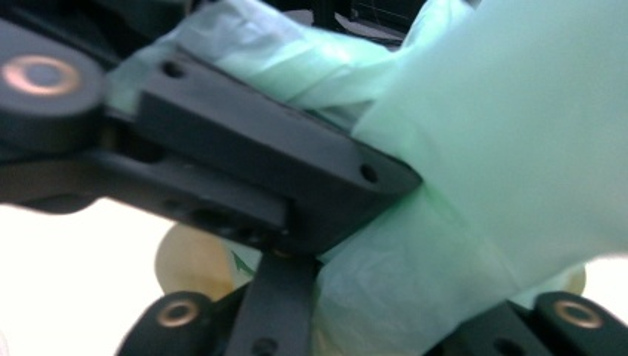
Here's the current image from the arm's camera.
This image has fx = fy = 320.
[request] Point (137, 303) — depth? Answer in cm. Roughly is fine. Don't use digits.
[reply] twenty-nine centimetres
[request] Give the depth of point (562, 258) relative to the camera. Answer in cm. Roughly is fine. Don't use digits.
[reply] six centimetres
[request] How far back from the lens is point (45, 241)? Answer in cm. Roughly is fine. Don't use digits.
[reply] thirty-four centimetres
